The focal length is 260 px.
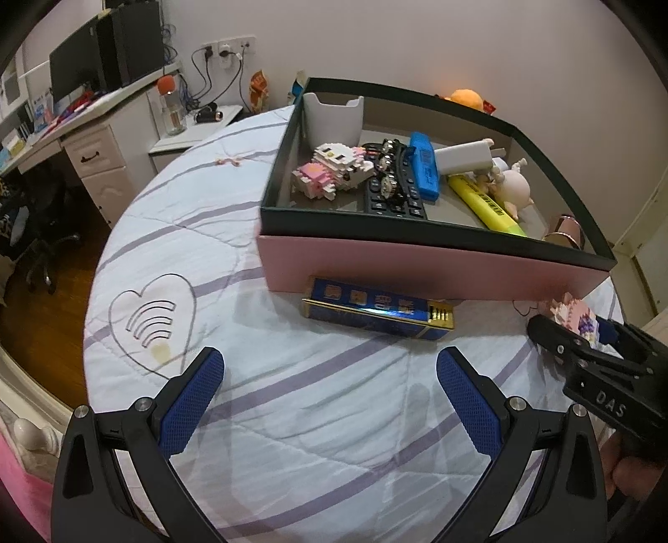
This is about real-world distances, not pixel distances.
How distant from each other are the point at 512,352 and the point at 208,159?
0.29m

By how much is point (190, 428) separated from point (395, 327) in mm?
105

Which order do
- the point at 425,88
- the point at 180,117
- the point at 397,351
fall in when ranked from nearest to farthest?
1. the point at 397,351
2. the point at 180,117
3. the point at 425,88

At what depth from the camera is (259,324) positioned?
0.423 ft

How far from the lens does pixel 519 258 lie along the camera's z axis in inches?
4.40

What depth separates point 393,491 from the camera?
0.09 m

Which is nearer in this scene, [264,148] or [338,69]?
[264,148]

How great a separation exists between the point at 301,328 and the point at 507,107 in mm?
1422

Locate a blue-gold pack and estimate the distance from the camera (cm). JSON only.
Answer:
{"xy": [378, 311], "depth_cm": 12.2}

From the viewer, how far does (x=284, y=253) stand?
115mm

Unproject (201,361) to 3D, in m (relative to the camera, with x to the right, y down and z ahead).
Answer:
(-0.052, 0.035, 0.092)

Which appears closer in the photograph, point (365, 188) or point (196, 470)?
point (196, 470)

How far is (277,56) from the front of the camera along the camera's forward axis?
770 mm

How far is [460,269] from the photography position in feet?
0.40

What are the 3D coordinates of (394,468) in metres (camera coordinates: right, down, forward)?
(0.031, 0.091, 0.092)

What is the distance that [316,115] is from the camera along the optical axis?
18.4 cm

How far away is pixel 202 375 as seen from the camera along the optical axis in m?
0.09

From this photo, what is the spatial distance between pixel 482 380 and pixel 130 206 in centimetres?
27.5
